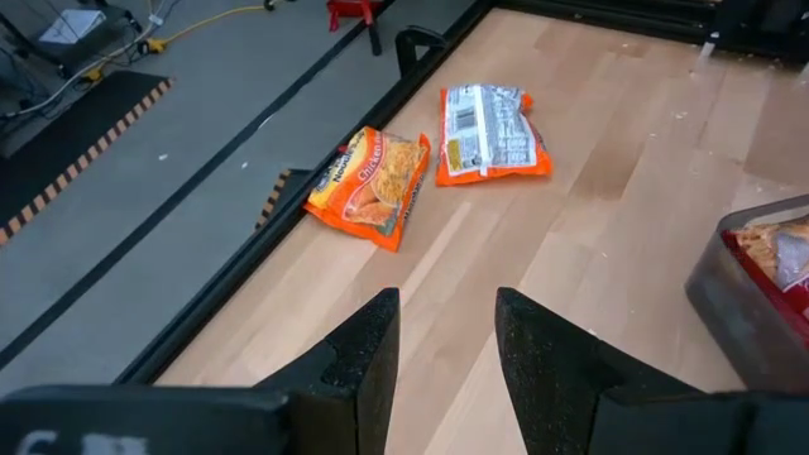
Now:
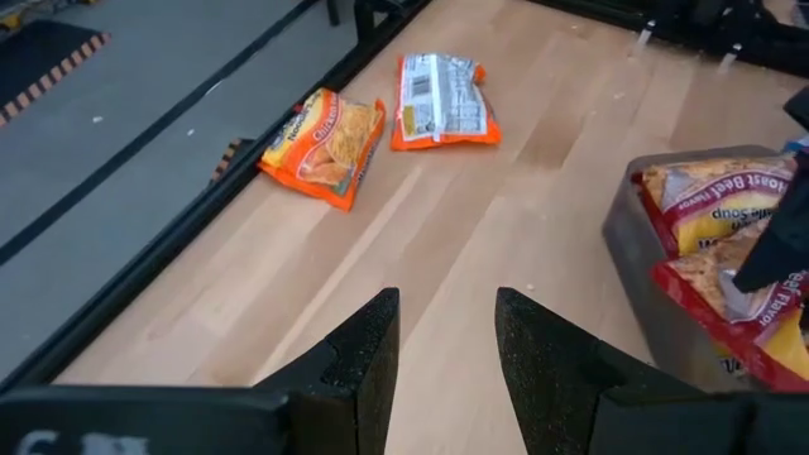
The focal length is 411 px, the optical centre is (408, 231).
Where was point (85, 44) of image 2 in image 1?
[154, 90]
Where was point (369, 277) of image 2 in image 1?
[418, 322]
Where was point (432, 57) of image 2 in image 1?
[476, 88]
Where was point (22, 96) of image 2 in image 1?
[101, 140]
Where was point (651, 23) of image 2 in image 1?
[714, 34]
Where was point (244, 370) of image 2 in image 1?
hidden
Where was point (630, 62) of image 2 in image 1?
[692, 78]
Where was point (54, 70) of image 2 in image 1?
[128, 115]
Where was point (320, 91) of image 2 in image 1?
[364, 130]
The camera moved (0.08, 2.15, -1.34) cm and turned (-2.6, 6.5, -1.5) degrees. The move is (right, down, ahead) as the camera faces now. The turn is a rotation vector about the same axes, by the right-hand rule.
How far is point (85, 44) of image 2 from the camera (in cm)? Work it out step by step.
Match in image 1: (154, 90)
Lens distortion: small
Without the rotation = (154, 90) rotated by (2.6, -6.5, 1.5) degrees = (83, 48)
Shift in y = 48 - 44 = 4 px, too small to triangulate
Depth: about 198.8 cm
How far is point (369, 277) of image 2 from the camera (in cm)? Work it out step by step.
Match in image 1: (418, 322)
Lens distortion: small
Without the rotation = (418, 322) rotated by (2.6, -6.5, 1.5) degrees = (369, 303)
Shift in y = 303 - 277 = 26 px
Pixels from centre = 303 - 231 = 72 px
Depth = (focal length * move down - pixels from centre * move ahead) / shift = (411 * 2.15 - 72 * (-1.34)) / 26 = (883.65 - (-96.48)) / 26 = 980.13 / 26 = 37.7 cm
